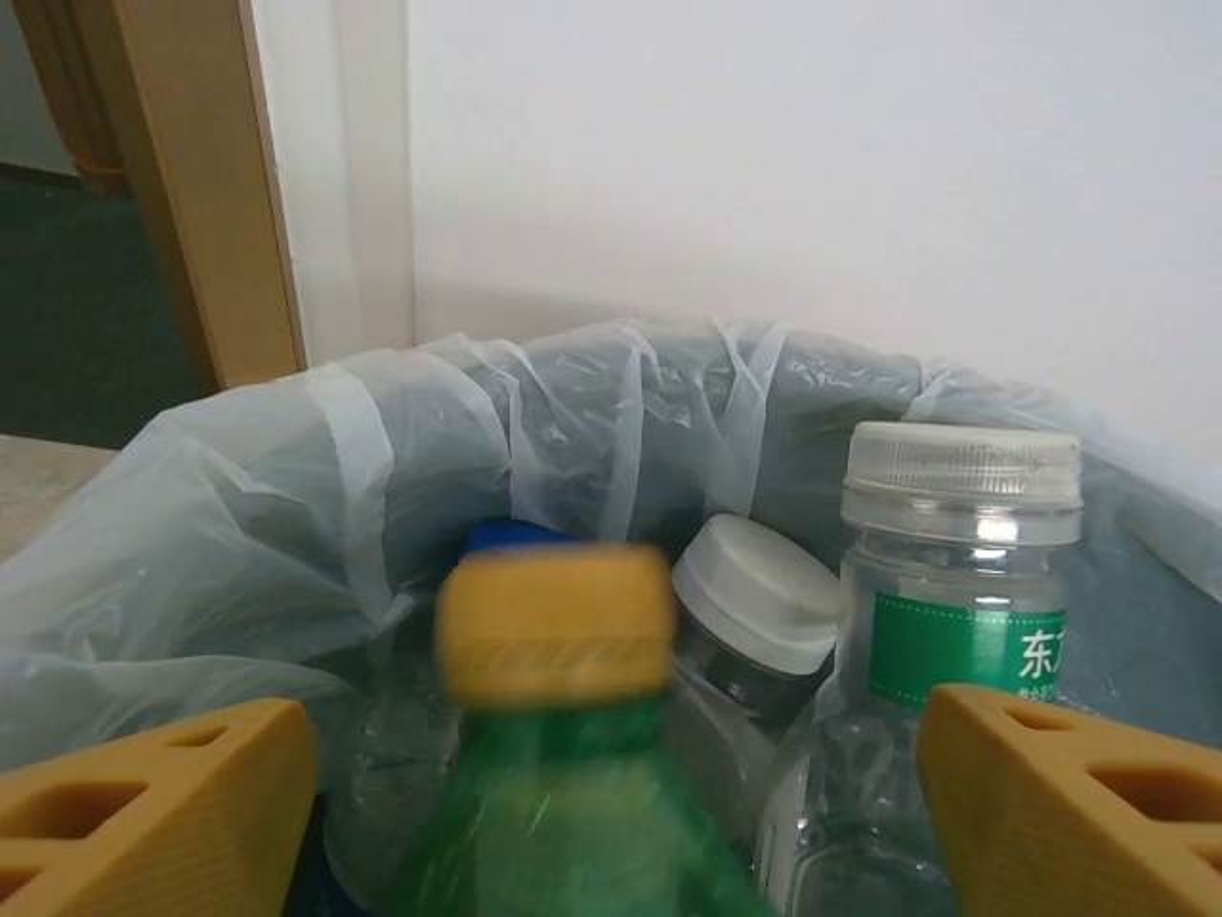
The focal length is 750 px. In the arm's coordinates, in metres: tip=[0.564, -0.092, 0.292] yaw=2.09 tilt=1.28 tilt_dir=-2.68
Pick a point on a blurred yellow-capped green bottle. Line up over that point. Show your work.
Blurred yellow-capped green bottle: pixel (558, 831)
Going straight down, the gripper lands at: (608, 728)
Gap right in the picture ~ -0.005 m
Gap up in the picture ~ -0.012 m
Picture right, in the arm's axes = (cos(yaw), sin(yaw)) = (cos(2.09), sin(2.09)) = (-0.496, 0.868)
Picture up, in the arm's axes = (-sin(yaw), cos(yaw)) = (-0.868, -0.496)
Move = gap right * picture right + gap up * picture up = -0.005 * (-0.496, 0.868) + (-0.012) * (-0.868, -0.496) = (0.013, 0.002) m
Target = tip + move = (0.564, -0.092) + (0.013, 0.002) = (0.577, -0.090) m
Distance to move = sqrt(0.013**2 + 0.002**2) = 0.013 m
Lined up before the move (within 0.02 m)? 0.013 < 0.02, so yes
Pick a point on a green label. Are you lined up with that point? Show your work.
Green label: pixel (965, 654)
Going straight down, the gripper lands at: (608, 728)
Gap right in the picture ~ 0.064 m
Gap up in the picture ~ 0.024 m
Picture right, in the arm's axes = (cos(yaw), sin(yaw)) = (cos(2.09), sin(2.09)) = (-0.496, 0.868)
Picture up, in the arm's axes = (-sin(yaw), cos(yaw)) = (-0.868, -0.496)
Move = gap right * picture right + gap up * picture up = 0.064 * (-0.496, 0.868) + 0.024 * (-0.868, -0.496) = (-0.053, 0.044) m
Target = tip + move = (0.564, -0.092) + (-0.053, 0.044) = (0.511, -0.048) m
Distance to move = sqrt((-0.053)**2 + 0.044**2) = 0.069 m
Lined up (within 0.02 m)? 0.069 >= 0.02, so no
